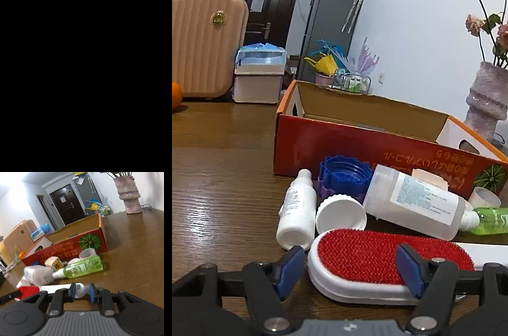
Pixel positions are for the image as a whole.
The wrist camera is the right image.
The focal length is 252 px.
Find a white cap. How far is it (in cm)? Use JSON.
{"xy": [340, 215], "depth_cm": 19.7}
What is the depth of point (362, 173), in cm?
25.2
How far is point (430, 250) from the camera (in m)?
0.174
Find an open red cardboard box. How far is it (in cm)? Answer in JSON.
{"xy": [369, 152], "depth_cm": 27.7}
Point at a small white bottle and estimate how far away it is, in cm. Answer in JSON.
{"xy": [296, 213], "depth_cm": 18.8}
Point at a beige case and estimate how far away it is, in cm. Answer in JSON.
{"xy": [181, 44], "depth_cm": 35.3}
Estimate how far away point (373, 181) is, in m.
0.205
